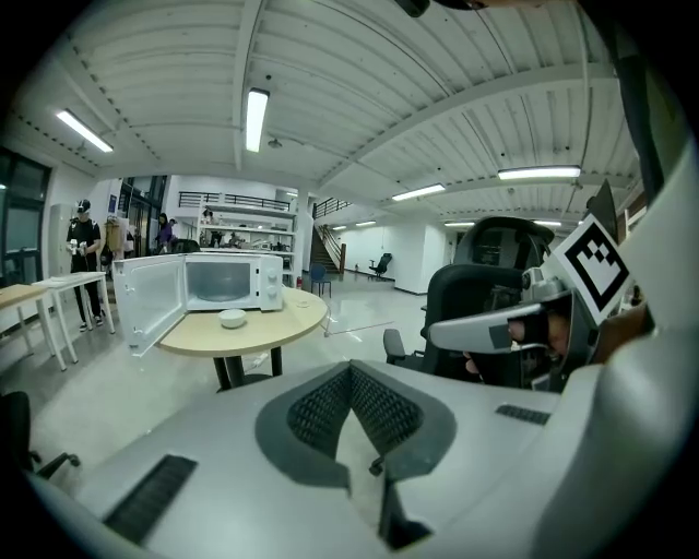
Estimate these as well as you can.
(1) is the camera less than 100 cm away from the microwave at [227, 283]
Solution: Yes
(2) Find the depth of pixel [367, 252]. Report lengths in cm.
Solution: 610.6 cm
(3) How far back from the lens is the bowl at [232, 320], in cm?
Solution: 51.0 cm
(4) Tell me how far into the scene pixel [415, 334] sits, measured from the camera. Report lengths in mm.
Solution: 2306 mm
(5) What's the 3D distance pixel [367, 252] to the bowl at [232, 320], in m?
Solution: 5.831 m
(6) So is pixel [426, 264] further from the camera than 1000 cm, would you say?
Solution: No
